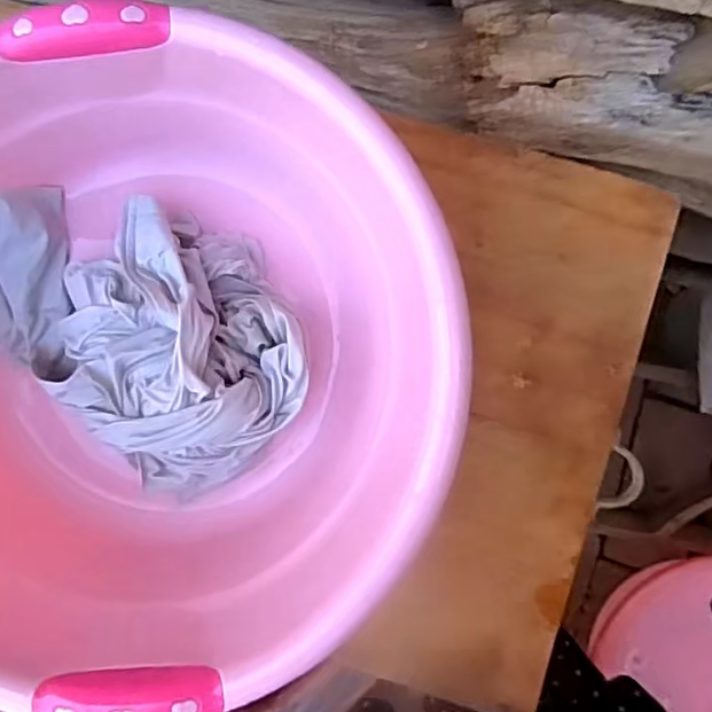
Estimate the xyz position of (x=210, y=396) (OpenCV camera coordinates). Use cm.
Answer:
(-9.7, 2.5, 44.3)

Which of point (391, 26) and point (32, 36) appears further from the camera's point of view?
point (391, 26)

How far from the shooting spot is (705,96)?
0.474 m

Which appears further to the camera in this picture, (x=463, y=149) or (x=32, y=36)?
(x=463, y=149)

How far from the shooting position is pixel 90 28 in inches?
13.12

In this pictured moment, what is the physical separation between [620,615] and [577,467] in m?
0.631

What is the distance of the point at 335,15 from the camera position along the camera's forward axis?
529 mm

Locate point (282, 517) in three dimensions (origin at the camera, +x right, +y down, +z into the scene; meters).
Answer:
(-0.059, 0.121, 0.533)

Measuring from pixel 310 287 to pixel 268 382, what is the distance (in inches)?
3.52

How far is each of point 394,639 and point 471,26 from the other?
471 mm

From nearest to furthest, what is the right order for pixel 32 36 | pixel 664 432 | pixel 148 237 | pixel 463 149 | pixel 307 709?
pixel 32 36 → pixel 148 237 → pixel 463 149 → pixel 307 709 → pixel 664 432

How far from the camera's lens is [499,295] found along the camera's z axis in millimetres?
527

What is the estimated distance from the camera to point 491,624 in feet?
1.833

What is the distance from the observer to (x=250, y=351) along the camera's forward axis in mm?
468

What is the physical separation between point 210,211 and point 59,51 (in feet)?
0.613

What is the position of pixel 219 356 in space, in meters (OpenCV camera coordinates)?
(-0.095, -0.001, 0.460)

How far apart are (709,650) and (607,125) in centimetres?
92.7

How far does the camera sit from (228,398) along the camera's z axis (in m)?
0.444

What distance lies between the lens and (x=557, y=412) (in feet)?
1.780

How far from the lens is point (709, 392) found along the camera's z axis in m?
0.698

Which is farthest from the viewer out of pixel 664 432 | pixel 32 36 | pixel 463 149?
pixel 664 432

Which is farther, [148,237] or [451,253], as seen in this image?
[148,237]

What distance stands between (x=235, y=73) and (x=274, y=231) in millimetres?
160
